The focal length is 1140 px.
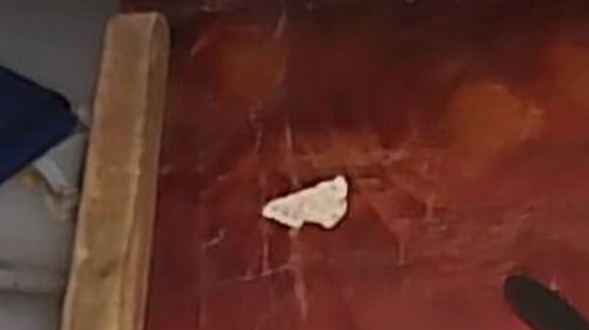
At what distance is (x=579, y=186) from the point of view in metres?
0.578

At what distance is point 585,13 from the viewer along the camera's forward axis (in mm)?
664

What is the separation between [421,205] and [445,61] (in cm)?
10.4

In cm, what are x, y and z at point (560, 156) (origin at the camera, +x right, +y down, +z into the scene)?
(14.0, -0.5, 59.1)

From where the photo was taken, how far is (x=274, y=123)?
61.7cm

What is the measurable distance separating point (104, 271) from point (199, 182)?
8.3 centimetres

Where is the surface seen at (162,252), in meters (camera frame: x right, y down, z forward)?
(-0.064, 0.043, 0.562)

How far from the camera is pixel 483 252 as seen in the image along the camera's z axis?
21.89 inches

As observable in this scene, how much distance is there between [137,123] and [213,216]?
0.210 ft

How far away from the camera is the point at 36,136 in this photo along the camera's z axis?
1.371m

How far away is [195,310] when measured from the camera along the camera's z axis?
541 mm

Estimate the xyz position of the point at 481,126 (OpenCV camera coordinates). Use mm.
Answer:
(101, -21, 609)

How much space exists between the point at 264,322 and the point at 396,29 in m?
0.210

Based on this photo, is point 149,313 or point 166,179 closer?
point 149,313

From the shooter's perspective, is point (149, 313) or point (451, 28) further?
point (451, 28)

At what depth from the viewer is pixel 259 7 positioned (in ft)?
2.215

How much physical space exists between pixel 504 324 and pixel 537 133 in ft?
0.401

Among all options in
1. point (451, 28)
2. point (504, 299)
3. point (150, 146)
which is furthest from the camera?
point (451, 28)

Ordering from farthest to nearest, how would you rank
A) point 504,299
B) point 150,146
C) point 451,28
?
1. point 451,28
2. point 150,146
3. point 504,299

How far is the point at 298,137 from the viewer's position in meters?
0.609

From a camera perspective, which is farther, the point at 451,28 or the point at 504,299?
the point at 451,28

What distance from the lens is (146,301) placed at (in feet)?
1.800

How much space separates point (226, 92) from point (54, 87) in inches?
33.57
